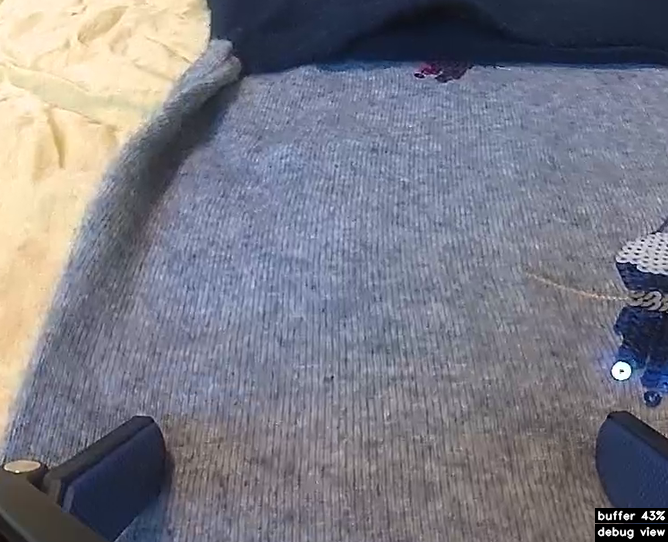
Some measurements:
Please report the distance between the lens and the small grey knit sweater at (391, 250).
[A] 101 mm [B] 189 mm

B

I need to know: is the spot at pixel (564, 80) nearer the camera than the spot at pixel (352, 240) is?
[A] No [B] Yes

A

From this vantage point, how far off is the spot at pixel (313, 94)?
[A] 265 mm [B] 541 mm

A

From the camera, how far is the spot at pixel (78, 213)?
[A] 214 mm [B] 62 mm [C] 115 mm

A

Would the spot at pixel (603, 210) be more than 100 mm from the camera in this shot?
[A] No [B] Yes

B

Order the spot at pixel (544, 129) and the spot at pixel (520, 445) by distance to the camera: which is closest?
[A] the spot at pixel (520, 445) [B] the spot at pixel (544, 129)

A

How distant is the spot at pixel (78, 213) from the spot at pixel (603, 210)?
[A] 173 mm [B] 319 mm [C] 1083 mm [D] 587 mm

A

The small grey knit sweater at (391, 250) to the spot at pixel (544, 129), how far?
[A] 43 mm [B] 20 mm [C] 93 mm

C

